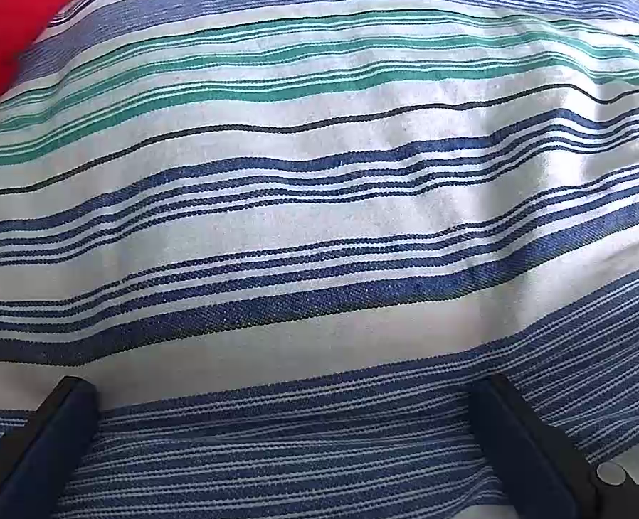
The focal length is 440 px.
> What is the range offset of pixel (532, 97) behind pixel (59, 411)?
2 inches
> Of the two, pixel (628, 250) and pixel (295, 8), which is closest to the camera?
pixel (628, 250)
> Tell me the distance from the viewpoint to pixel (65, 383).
3 inches
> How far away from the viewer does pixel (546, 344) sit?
4 inches
